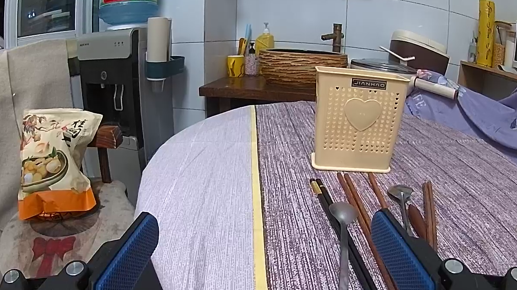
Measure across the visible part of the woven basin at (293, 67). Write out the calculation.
Physical size ≈ 13.4 cm
Edge pixels: (301, 85), (303, 50)
Size in pixels = √((303 − 301)² + (85 − 50)²) = 35 px
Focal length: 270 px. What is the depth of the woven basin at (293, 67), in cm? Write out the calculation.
Distance = focal length × physical size ÷ size in pixels = 270 × 13.4 ÷ 35 = 103.4 cm
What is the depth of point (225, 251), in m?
0.24
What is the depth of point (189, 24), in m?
1.02
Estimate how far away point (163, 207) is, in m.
0.31
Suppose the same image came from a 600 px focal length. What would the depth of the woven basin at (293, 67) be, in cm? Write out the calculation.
Distance = focal length × physical size ÷ size in pixels = 600 × 13.4 ÷ 35 = 229.7 cm
